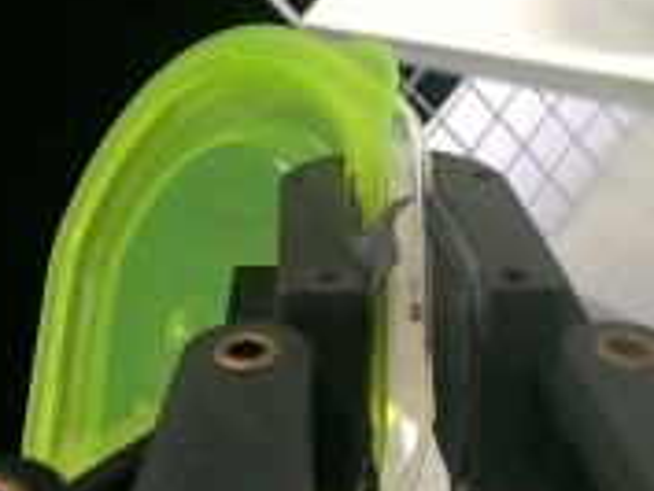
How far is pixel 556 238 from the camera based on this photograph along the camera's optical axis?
43.3 centimetres

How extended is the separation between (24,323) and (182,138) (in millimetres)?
1086

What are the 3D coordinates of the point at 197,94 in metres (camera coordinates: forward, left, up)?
(0.184, 0.030, 0.035)

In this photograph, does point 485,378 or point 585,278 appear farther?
point 585,278

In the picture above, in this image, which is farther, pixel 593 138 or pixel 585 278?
pixel 593 138

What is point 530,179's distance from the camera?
0.486 metres

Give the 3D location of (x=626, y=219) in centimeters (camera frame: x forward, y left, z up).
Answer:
(40.9, -15.2, 1.4)

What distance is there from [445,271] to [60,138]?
1.115m

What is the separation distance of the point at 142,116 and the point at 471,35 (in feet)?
0.351

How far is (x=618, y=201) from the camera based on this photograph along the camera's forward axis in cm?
42.0

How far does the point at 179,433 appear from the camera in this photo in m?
0.063

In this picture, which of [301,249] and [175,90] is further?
[175,90]

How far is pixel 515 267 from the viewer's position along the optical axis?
3.16 inches

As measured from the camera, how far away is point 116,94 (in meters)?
1.132

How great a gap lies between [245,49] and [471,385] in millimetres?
114

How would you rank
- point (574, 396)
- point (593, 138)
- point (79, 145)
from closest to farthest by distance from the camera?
1. point (574, 396)
2. point (593, 138)
3. point (79, 145)

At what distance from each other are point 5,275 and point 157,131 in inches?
41.51

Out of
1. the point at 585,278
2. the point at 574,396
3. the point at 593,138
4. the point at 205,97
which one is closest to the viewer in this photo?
the point at 574,396

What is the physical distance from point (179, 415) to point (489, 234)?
0.040 meters

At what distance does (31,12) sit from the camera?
1.043 meters

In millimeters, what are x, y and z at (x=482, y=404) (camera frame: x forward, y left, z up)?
(80, -15, -15)

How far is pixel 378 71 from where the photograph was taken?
142 millimetres

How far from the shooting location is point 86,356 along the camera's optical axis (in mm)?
200
